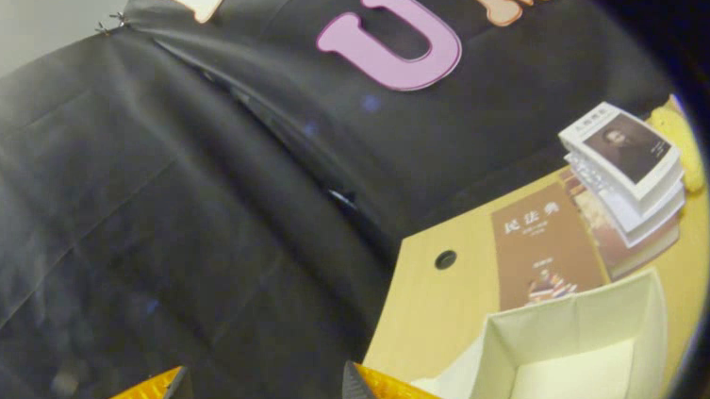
Prompt: Which has the lower depth value, the spot at <137, 358> or the spot at <222, 35>? Tell me briefly.
Response: The spot at <137, 358> is nearer the lens.

Prompt: Out of the spot at <416, 148> and the spot at <458, 246>, which is closer in? Tell me briefly.
Response: Closer: the spot at <458, 246>

Prompt: How far off is the spot at <28, 107> from whoever took this picture, in metres? Tell me briefly.
Response: I'd say 0.443 meters.

Prompt: Can you tell how far the spot at <277, 248> is from the camera, in metres? Tell me briefly.
Response: Around 0.727 meters.

Prompt: camera to the spot at <283, 161> distance pls
[metres] Tell me briefly.
Response: That's 0.823 meters.

Prompt: Say how far the spot at <458, 246> is from the spot at <222, 35>. [metres] Tell me briefly.
Response: Around 0.911 meters.

